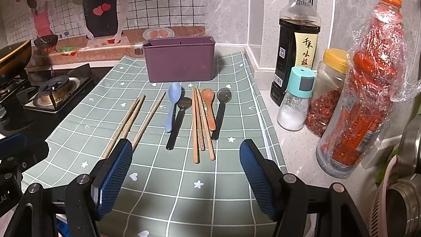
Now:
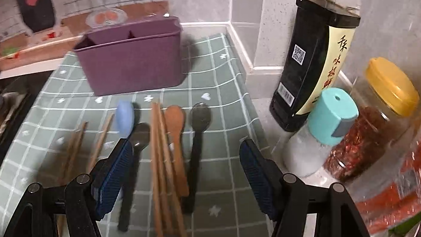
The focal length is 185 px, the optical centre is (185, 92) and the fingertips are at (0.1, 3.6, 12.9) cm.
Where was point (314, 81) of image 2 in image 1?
[291, 66]
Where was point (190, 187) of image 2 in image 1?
[217, 127]
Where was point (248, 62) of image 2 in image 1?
[256, 65]
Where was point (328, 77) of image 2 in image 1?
[302, 65]
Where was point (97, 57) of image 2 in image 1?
[157, 55]
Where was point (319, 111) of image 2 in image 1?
[291, 77]
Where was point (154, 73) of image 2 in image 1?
[195, 70]
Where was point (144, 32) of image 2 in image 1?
[190, 42]
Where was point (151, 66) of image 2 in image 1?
[193, 65]
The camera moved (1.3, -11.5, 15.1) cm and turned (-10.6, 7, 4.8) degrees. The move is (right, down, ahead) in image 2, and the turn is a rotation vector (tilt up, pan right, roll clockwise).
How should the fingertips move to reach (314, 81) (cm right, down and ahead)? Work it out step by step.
Same point in image 1: (291, 66)
Lens distortion: too large to triangulate
Depth ~ 18.2 cm
Right of the camera ~ 15.4 cm
Down from the camera ~ -1.4 cm
Offset = (right, down, depth) - fingertips = (15.4, -1.4, 18.2) - (0.1, 3.6, 12.9) = (15.3, -5.0, 5.3) cm
Would closing now pinch that exact spot? no
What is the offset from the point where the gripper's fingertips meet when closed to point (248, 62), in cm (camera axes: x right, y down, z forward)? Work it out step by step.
Same point in image 1: (256, 65)
Lens distortion: small
With the camera's turn undone = (256, 65) rotated by (10.6, -7, -4.8) degrees = (230, 25)
Shift in y = 25 - 62 = -37 px
Pixels from centre = 25 - 92 = -67 px
Depth = (focal length * move down - pixels from centre * move ahead) / shift = (185 * (-11.5) - (-67) * 15.1) / (-37) = (-2127.5 - (-1011.7)) / (-37) = -1115.8 / (-37) = 30.2 cm
Right of the camera ~ 10.9 cm
Down from the camera ~ -5.1 cm
Offset = (right, down, depth) - fingertips = (10.9, -5.1, 30.2) - (0.1, 3.6, 12.9) = (10.8, -8.7, 17.3) cm
Would closing now pinch that exact spot? no
